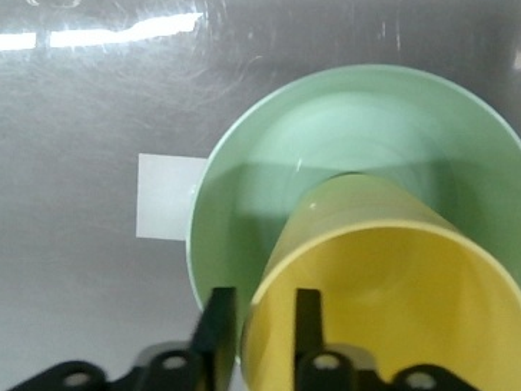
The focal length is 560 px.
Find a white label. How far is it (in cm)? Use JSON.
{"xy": [166, 198], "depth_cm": 23.0}
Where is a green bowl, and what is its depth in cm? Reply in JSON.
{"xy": [467, 143], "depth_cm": 21.0}
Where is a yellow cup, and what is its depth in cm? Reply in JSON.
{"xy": [408, 300], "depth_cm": 21.2}
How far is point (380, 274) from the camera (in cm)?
22.5
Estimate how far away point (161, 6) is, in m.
0.22
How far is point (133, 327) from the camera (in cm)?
24.0
